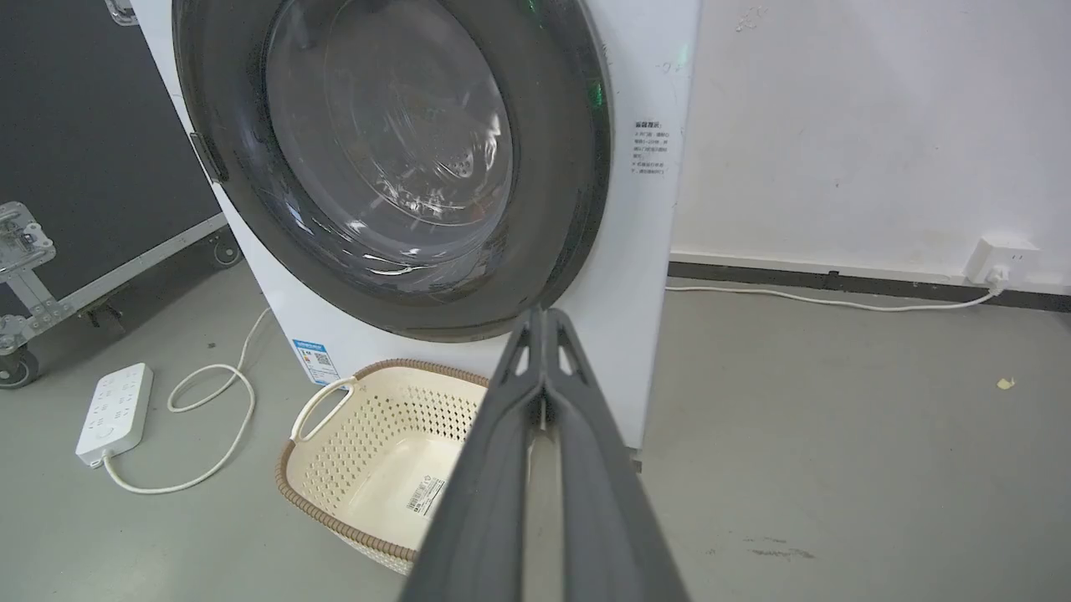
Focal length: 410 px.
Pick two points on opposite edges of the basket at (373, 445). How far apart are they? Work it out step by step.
Actual size: about 25.3 cm
Endpoints: (336, 534), (410, 360)
Size in the image = sqrt((410 - 336)^2 + (534 - 360)^2) = 189 px
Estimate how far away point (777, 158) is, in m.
0.823
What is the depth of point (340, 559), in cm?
54.1
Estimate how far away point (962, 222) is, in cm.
79.0
